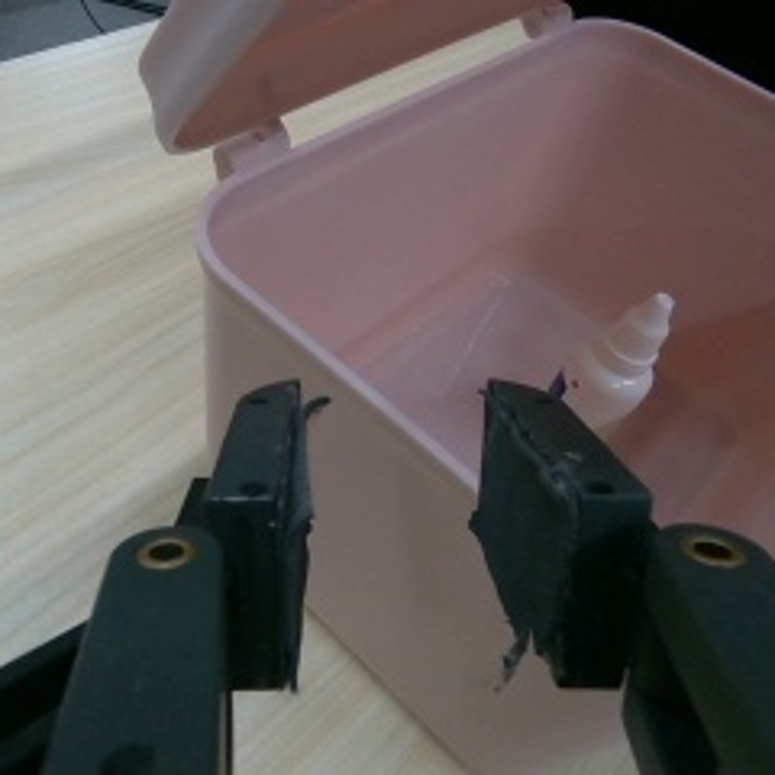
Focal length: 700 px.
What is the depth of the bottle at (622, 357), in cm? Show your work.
Actual span ≈ 2.6 cm
Opposite edges: (601, 336), (651, 386)
Span in pixels = √((651 - 601)² + (386 - 336)²) = 71 px
Depth = focal length × actual span / span in pixels = 700 × 2.6 / 71 = 25.6 cm
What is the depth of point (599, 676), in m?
0.076
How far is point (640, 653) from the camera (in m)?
0.071
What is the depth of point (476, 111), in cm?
24.6
